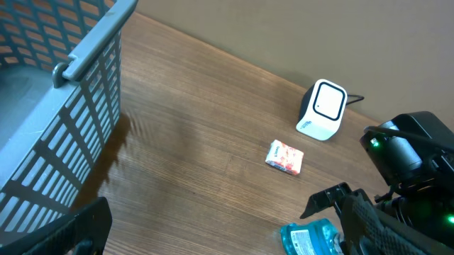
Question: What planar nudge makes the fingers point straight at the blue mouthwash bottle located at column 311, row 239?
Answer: Slide 0.129 m to the right and 0.239 m down.

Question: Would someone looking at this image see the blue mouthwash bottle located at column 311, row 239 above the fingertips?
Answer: No.

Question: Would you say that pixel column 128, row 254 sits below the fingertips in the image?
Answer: Yes.

